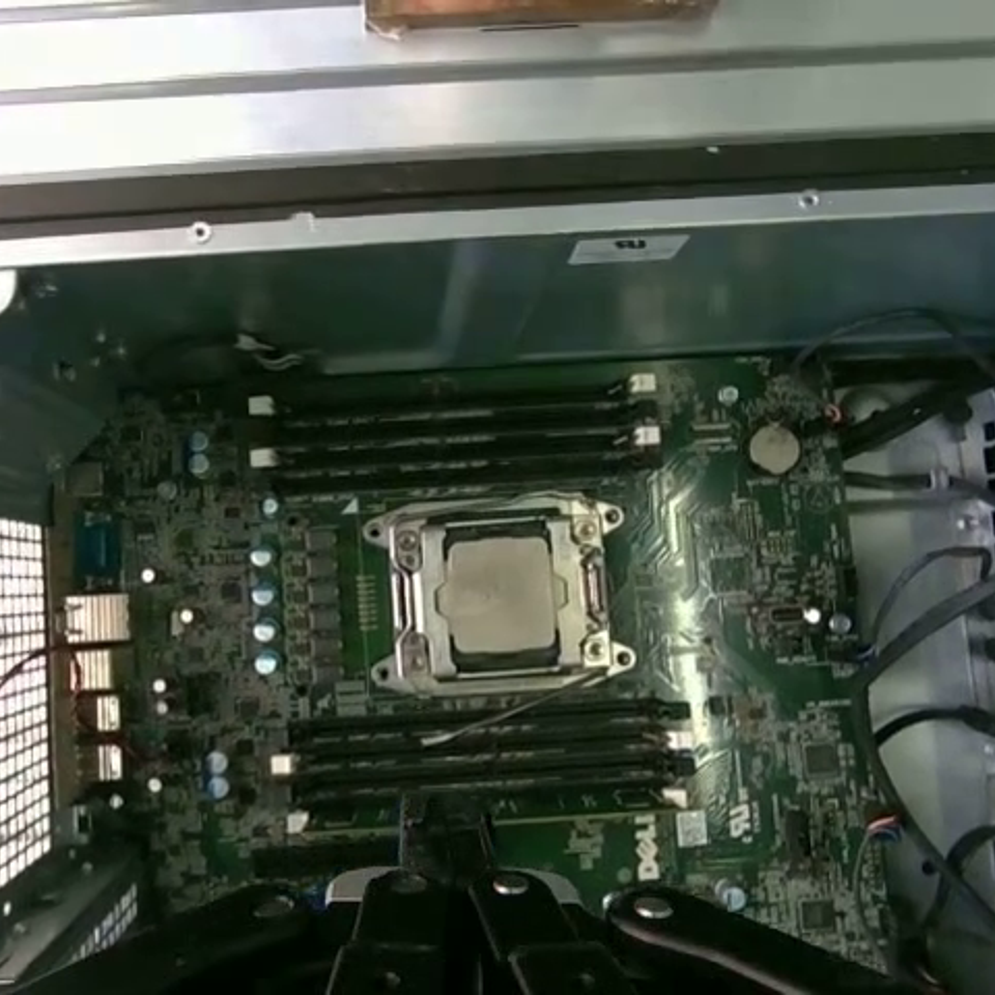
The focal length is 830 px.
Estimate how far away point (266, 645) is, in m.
0.320
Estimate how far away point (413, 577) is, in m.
0.319
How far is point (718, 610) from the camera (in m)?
0.324
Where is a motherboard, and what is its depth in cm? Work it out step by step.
Location: (550, 595)
Endpoints: (77, 682), (852, 657)
Span in pixels = sqrt((852 - 77)**2 + (682 - 657)**2) = 775 px
Actual span ~ 29.3 cm
Depth = focal length * actual span / span in pixels = 830 * 29.3 / 775 = 31.4 cm
